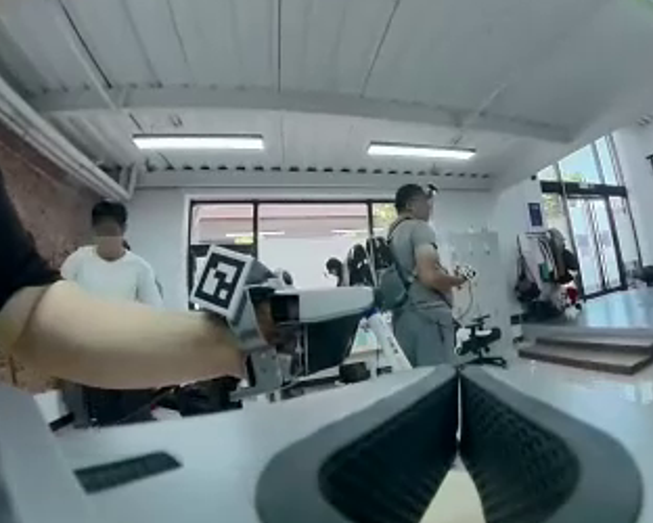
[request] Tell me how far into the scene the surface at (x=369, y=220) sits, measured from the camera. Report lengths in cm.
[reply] 485.6
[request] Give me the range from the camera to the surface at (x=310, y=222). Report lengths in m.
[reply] 4.797
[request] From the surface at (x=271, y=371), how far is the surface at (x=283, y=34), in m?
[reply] 2.340
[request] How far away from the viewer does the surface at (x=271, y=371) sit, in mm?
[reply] 334
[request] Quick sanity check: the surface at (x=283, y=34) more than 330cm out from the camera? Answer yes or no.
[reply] no
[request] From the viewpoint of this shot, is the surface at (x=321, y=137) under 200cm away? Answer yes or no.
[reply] no
